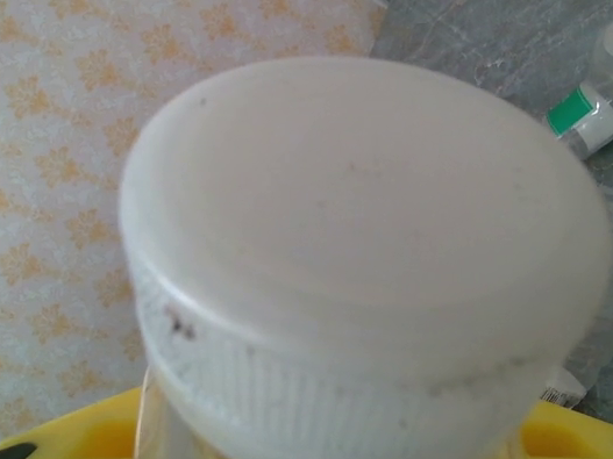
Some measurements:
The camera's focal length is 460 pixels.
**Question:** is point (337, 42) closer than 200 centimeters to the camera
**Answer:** Yes

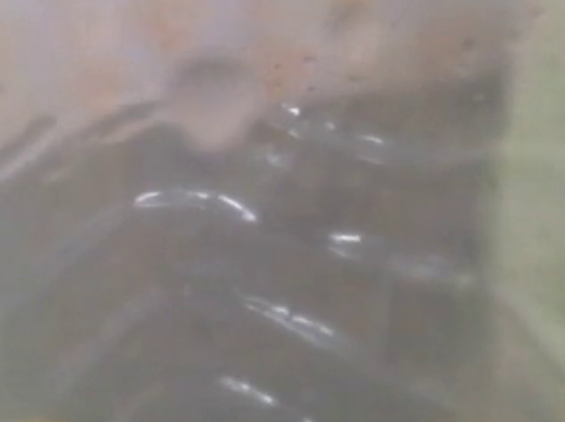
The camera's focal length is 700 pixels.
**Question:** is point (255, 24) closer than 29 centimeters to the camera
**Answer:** No

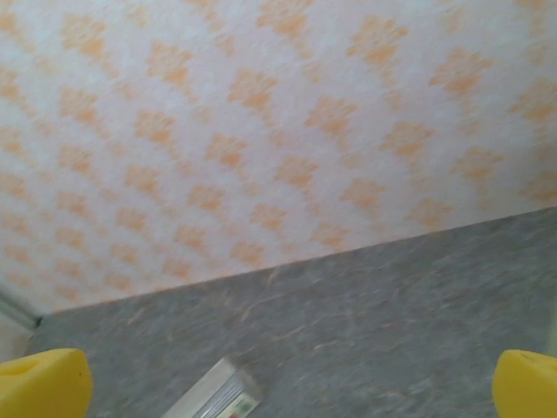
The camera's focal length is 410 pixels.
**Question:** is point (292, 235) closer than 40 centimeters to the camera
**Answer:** No

